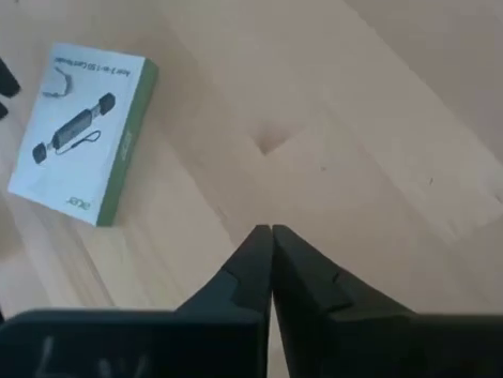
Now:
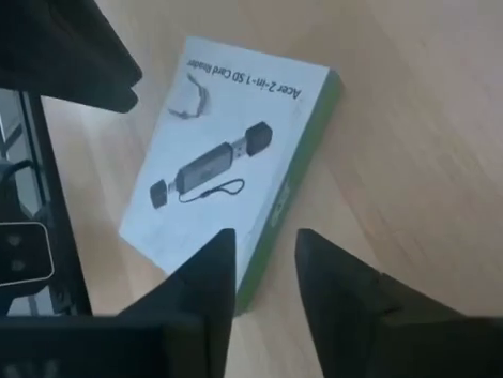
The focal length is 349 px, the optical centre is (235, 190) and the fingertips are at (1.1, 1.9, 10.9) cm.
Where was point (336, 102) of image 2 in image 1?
[156, 77]
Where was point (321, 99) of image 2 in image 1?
[143, 75]
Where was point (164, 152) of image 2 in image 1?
[41, 123]
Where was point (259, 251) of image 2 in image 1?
[114, 176]
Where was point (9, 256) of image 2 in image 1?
out of view
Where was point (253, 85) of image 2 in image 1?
[101, 70]
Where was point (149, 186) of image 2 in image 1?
[32, 149]
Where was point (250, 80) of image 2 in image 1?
[99, 68]
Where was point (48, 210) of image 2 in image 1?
out of view
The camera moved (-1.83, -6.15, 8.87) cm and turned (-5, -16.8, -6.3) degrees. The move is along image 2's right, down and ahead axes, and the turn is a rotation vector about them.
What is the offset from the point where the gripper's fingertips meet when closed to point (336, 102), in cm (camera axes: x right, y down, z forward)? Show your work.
In image 1: (156, 77)
Lens distortion: small
Corrected for the turn = (156, 77) rotated by (5, 16.8, 6.3) degrees = (273, 42)
Disparity in x = 273 - 336 = -63 px
Pixels from centre = 273 - 235 = 38 px
Depth = (focal length * move right - pixels from centre * move ahead) / disparity = (349 * (-1.83) - 38 * 8.87) / (-63) = (-638.67 - 337.06) / (-63) = -975.73 / (-63) = 15.5 cm
Right of the camera = (x - centre x) * depth / focal length = (336 - 235) * 15.5 / 349 = 4.5 cm
Down from the camera = (y - centre y) * depth / focal length = (102 - 190) * 15.5 / 349 = -3.9 cm
From the fingertips = (right, down, depth) - fingertips = (4.5, -3.9, 15.5) - (1.1, 1.9, 10.9) = (3.4, -5.8, 4.6) cm
Between the fingers? no
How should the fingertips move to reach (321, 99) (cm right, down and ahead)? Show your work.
In image 1: (143, 75)
Lens distortion: small
Corrected for the turn = (143, 75) rotated by (5, 16.8, 6.3) degrees = (261, 40)
Disparity in x = 261 - 321 = -60 px
Pixels from centre = 261 - 235 = 26 px
Depth = (focal length * move right - pixels from centre * move ahead) / disparity = (349 * (-1.83) - 26 * 8.87) / (-60) = (-638.67 - 230.62) / (-60) = -869.29 / (-60) = 14.5 cm
Right of the camera = (x - centre x) * depth / focal length = (321 - 235) * 14.5 / 349 = 3.6 cm
Down from the camera = (y - centre y) * depth / focal length = (99 - 190) * 14.5 / 349 = -3.8 cm
From the fingertips = (right, down, depth) - fingertips = (3.6, -3.8, 14.5) - (1.1, 1.9, 10.9) = (2.5, -5.7, 3.6) cm
Between the fingers? no
